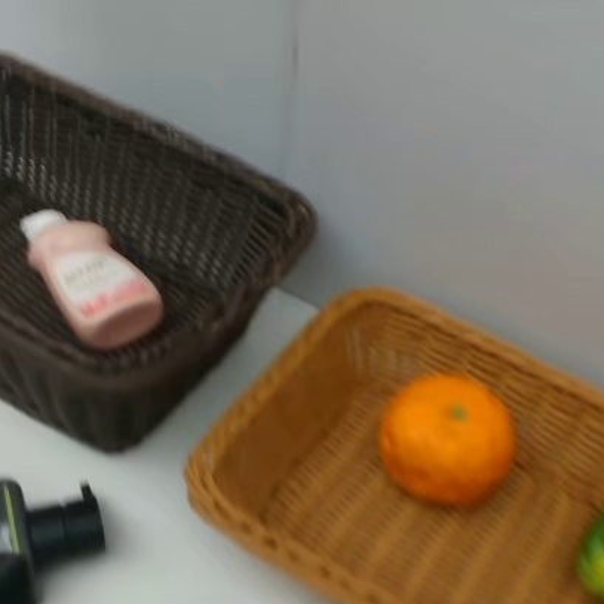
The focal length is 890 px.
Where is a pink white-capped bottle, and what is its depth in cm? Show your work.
Pixel: (106, 297)
Endpoints: (54, 296), (117, 254)
Size in the image = √((117 - 54)² + (296 - 254)²) = 76 px
Physical size ≈ 4.5 cm
Depth = focal length × physical size / size in the image = 890 × 4.5 / 76 = 52.7 cm
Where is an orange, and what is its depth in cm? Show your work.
Pixel: (445, 437)
Endpoints: (381, 431), (513, 448)
Size in the image = √((513 - 381)² + (448 - 431)²) = 133 px
Physical size ≈ 7.4 cm
Depth = focal length × physical size / size in the image = 890 × 7.4 / 133 = 49.5 cm
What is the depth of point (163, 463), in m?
0.514
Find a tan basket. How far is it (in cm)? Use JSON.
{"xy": [475, 586], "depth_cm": 48.5}
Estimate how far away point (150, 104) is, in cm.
59.0
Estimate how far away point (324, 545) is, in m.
0.487
